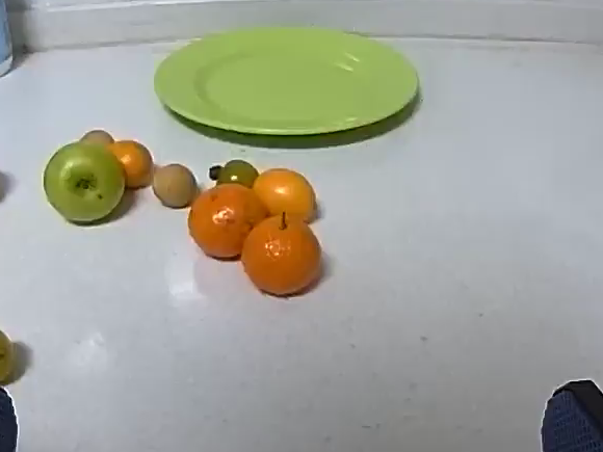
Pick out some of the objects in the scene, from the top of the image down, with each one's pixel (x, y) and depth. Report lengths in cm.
- green plate: [281, 81], 56.5 cm
- green tomato: [241, 171], 40.1 cm
- green apple: [83, 181], 37.3 cm

